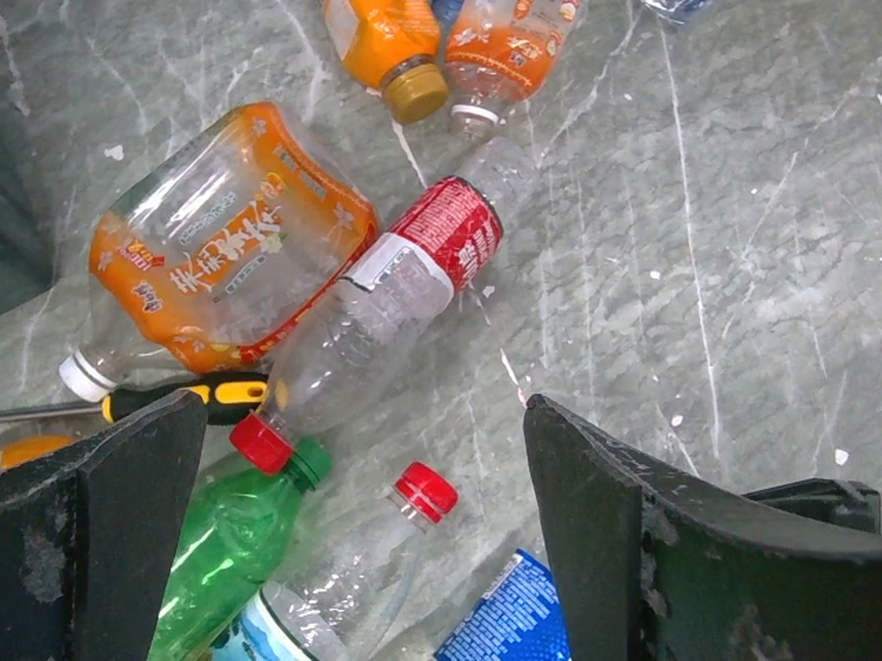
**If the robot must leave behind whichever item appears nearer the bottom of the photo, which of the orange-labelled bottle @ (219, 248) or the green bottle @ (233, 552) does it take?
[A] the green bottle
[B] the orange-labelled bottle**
[B]

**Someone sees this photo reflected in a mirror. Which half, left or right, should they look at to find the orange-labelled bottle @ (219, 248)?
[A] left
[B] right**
[B]

